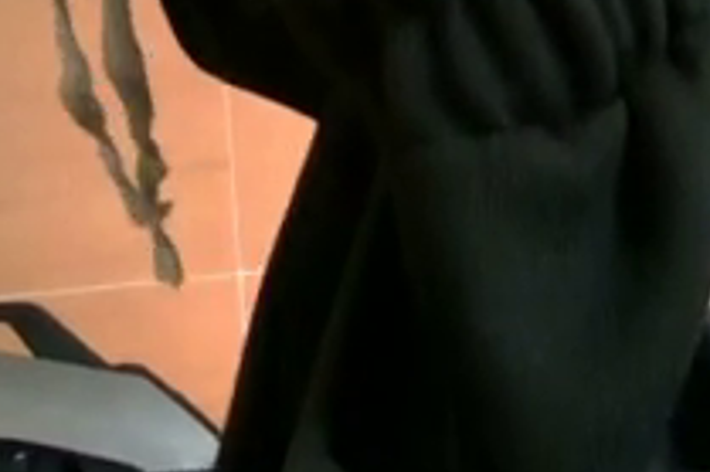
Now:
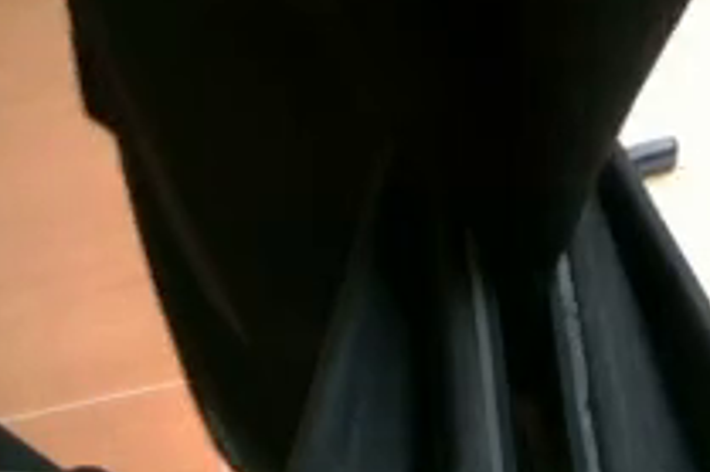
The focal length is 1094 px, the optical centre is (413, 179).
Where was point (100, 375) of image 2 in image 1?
[131, 261]
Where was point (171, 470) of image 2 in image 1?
[195, 363]
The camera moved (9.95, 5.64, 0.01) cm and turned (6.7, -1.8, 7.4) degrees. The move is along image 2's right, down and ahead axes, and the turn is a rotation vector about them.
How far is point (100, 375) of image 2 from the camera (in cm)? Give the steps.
Match in image 1: (131, 261)
Lens distortion: small
With the camera's turn undone = (131, 261) rotated by (-6.7, 1.8, -7.4) degrees = (184, 424)
Disparity in x = 184 - 100 = 84 px
Pixels from centre = 184 - 413 = -229 px
Depth = (focal length · move right - pixels from centre · move ahead) / disparity = (1094 · 9.95 - (-229) · 0.01) / 84 = (10885.3 - (-2.29)) / 84 = 10887.59 / 84 = 129.6 cm
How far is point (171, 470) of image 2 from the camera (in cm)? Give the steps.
Match in image 1: (195, 363)
Lens distortion: small
With the camera's turn undone = (195, 363) rotated by (-6.7, 1.8, -7.4) degrees = (259, 521)
Disparity in x = 259 - 171 = 88 px
Pixels from centre = 259 - 413 = -154 px
Depth = (focal length · move right - pixels from centre · move ahead) / disparity = (1094 · 9.95 - (-154) · 0.01) / 88 = (10885.3 - (-1.54)) / 88 = 10886.84 / 88 = 123.7 cm
